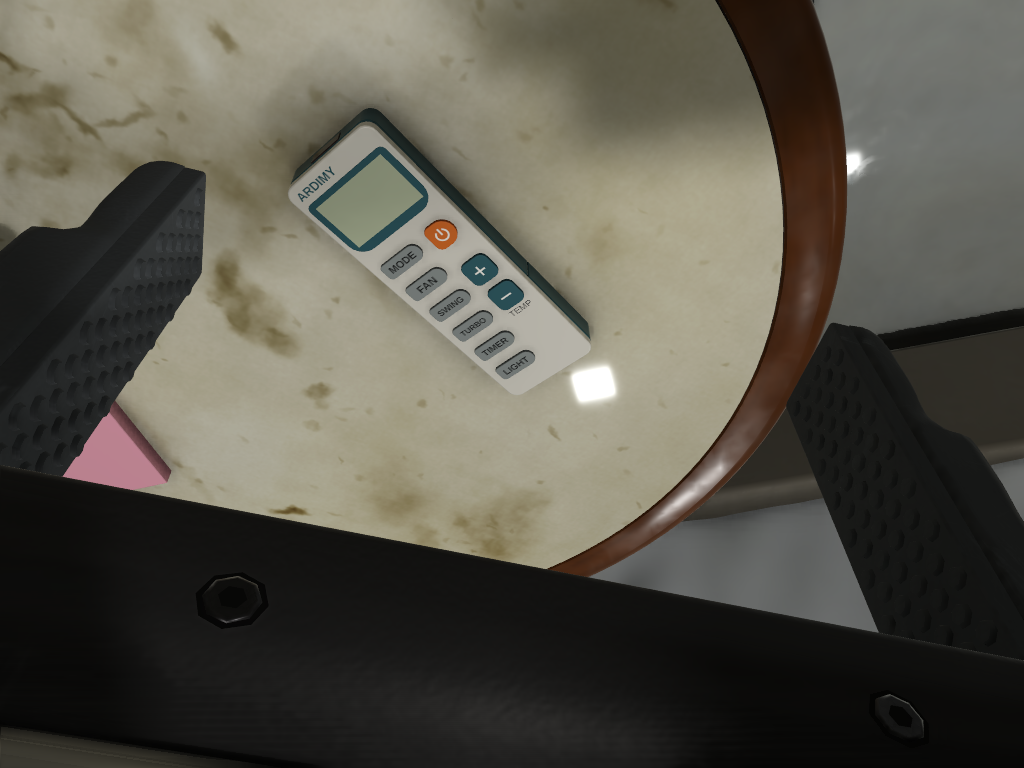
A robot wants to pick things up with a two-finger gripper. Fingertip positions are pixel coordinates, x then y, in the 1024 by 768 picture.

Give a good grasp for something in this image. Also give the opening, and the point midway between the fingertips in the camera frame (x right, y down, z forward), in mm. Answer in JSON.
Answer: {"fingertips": [[395, 301], [511, 216]], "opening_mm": 78, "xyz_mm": [-30, -62, 422]}

